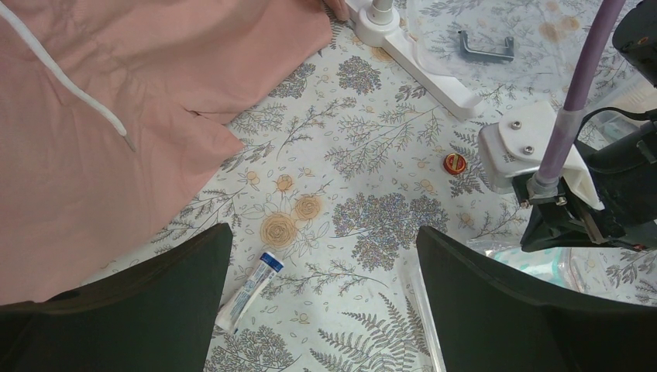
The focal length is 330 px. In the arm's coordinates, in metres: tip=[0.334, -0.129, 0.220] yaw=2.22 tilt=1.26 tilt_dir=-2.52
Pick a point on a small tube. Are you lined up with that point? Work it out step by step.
Small tube: pixel (231, 313)
Spot straight below the gripper: (312, 285)
Gap right in the image ~ -0.078 m
Gap up in the image ~ -0.028 m
Image right, in the arm's axes = (cos(yaw), sin(yaw)) = (cos(2.22), sin(2.22)) = (-0.605, 0.797)
Image up, in the arm's axes = (-sin(yaw), cos(yaw)) = (-0.797, -0.605)
Move = gap right * image right + gap up * image up = -0.078 * (-0.605, 0.797) + (-0.028) * (-0.797, -0.605) = (0.070, -0.045) m
Goal = tip + move = (0.334, -0.129) + (0.070, -0.045) = (0.404, -0.174) m
Length of the move = sqrt(0.070**2 + (-0.045)**2) = 0.083 m
Lined up (within 0.02 m)? 0.083 >= 0.02, so no
